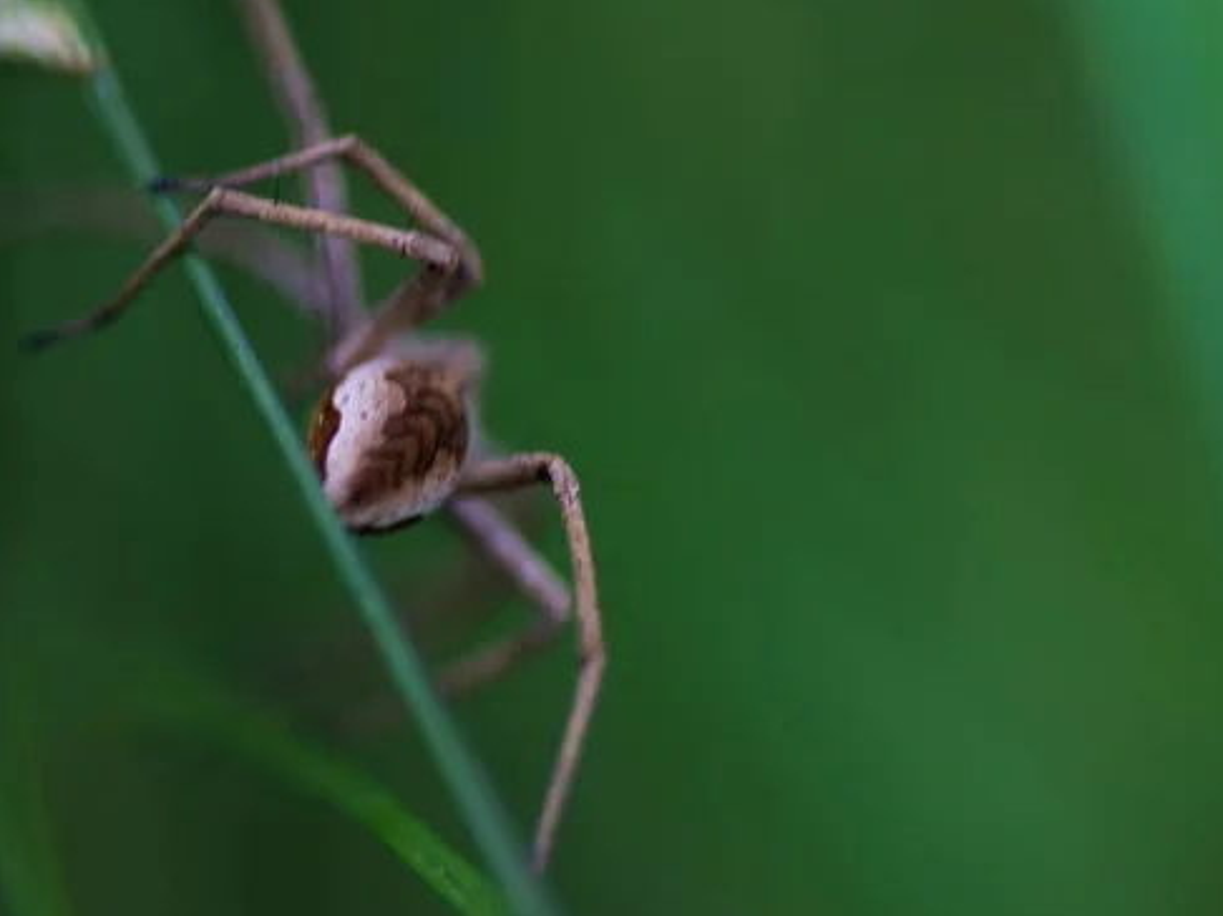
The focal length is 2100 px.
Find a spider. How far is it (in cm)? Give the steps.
Location: (406, 413)
Edge pixels: (255, 167), (587, 726)
Size in pixels = sqrt((587 - 255)^2 + (726 - 167)^2) = 650 px
Actual size ≈ 3.2 cm
Depth = focal length * actual size / size in pixels = 2100 * 3.2 / 650 = 10.3 cm
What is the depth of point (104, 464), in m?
0.127
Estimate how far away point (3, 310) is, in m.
0.124
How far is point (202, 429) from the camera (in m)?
0.133
